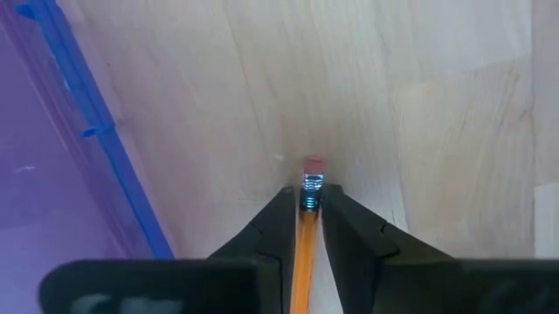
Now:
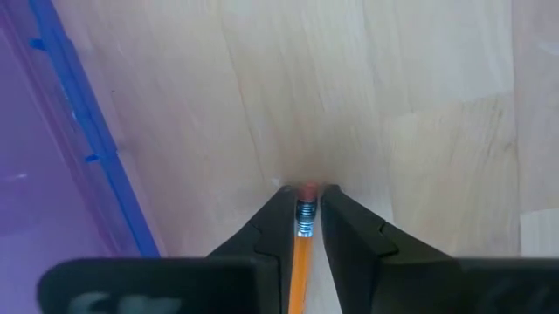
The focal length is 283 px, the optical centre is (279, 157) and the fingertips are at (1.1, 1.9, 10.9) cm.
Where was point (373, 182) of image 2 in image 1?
[381, 157]
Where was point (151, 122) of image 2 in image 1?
[149, 97]
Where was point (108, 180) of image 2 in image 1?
[107, 158]
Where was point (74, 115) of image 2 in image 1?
[67, 85]
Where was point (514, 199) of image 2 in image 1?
[528, 172]
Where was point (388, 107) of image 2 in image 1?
[397, 77]
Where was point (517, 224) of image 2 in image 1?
[531, 199]
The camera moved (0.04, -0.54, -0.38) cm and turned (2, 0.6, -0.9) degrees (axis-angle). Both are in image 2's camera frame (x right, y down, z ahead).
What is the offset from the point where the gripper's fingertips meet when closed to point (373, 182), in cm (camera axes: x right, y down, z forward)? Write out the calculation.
Match in image 1: (381, 157)
Lens distortion: small
Corrected for the turn = (381, 157) rotated by (-2, -0.6, 0.9) degrees = (378, 168)
Shift in y = 168 - 182 = -14 px
Pixels from centre = 168 - 157 = 11 px
Depth = (focal length × move down - pixels from centre × move ahead) / shift = (283 × (-0.54) - 11 × (-0.38)) / (-14) = (-152.82 - (-4.18)) / (-14) = -148.64 / (-14) = 10.6 cm
Right of the camera = (x - centre x) × depth / focal length = (373 - 279) × 10.6 / 283 = 3.5 cm
Down from the camera = (y - centre y) × depth / focal length = (182 - 157) × 10.6 / 283 = 0.9 cm
From the fingertips = (right, down, depth) - fingertips = (3.5, 0.9, 10.6) - (1.1, 1.9, 10.9) = (2.4, -1.0, -0.3) cm
If I closed now, would that point be between the fingertips? maybe
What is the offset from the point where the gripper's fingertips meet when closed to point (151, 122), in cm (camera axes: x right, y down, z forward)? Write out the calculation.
Match in image 1: (149, 97)
Lens distortion: small
Corrected for the turn = (149, 97) rotated by (-2, -0.6, 0.9) degrees = (147, 105)
Shift in y = 105 - 122 = -17 px
Pixels from centre = 105 - 157 = -52 px
Depth = (focal length × move down - pixels from centre × move ahead) / shift = (283 × (-0.54) - (-52) × (-0.38)) / (-17) = (-152.82 - 19.76) / (-17) = -172.58 / (-17) = 10.2 cm
Right of the camera = (x - centre x) × depth / focal length = (151 - 279) × 10.2 / 283 = -4.6 cm
Down from the camera = (y - centre y) × depth / focal length = (122 - 157) × 10.2 / 283 = -1.3 cm
From the fingertips = (right, down, depth) - fingertips = (-4.6, -1.3, 10.2) - (1.1, 1.9, 10.9) = (-5.7, -3.2, -0.7) cm
If I closed now, would that point be between the fingertips? no
